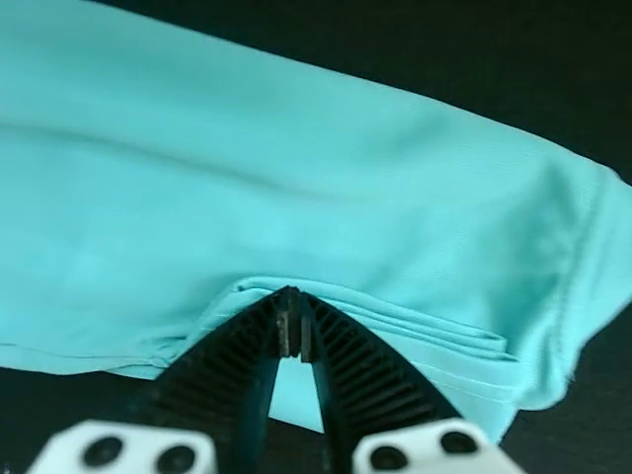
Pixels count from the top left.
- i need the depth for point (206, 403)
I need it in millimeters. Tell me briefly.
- Close to 87 mm.
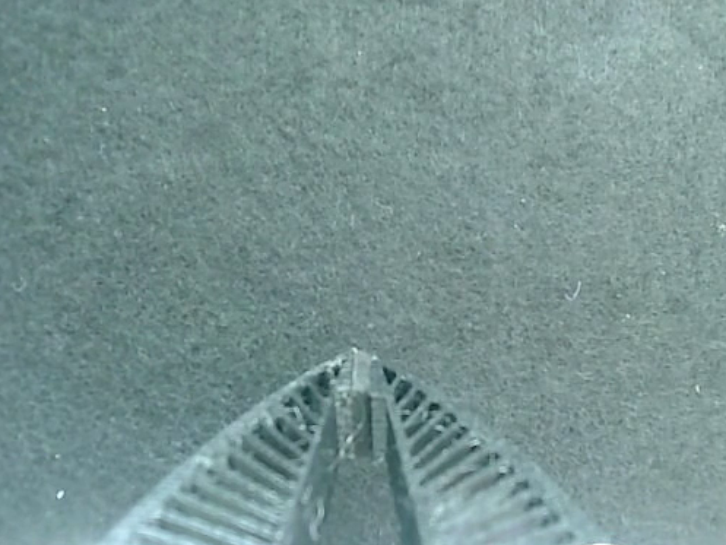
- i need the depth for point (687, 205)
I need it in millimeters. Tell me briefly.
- Close to 141 mm.
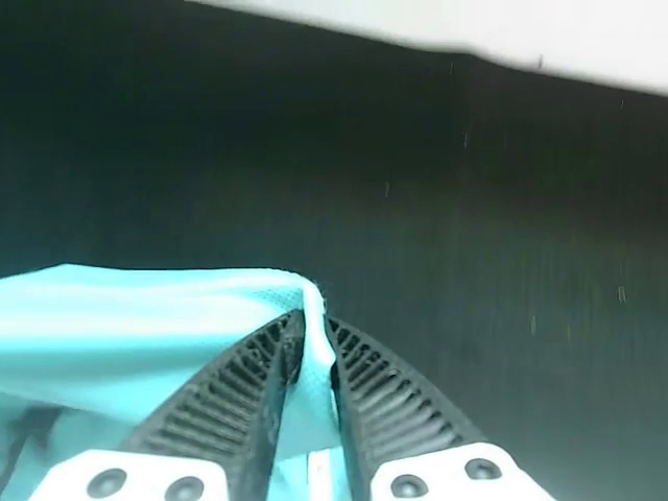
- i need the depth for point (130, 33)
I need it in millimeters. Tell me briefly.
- Close to 288 mm.
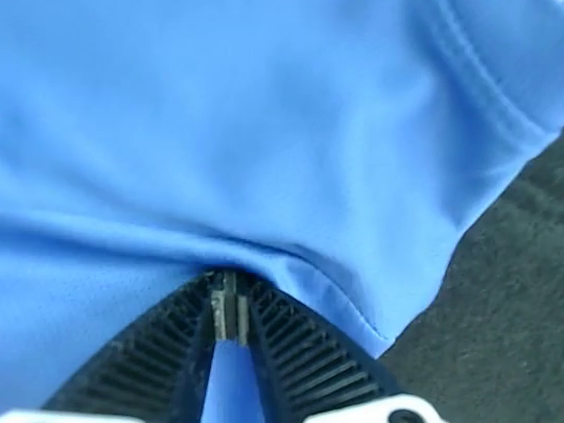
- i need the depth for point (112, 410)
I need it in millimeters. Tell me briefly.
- Close to 80 mm.
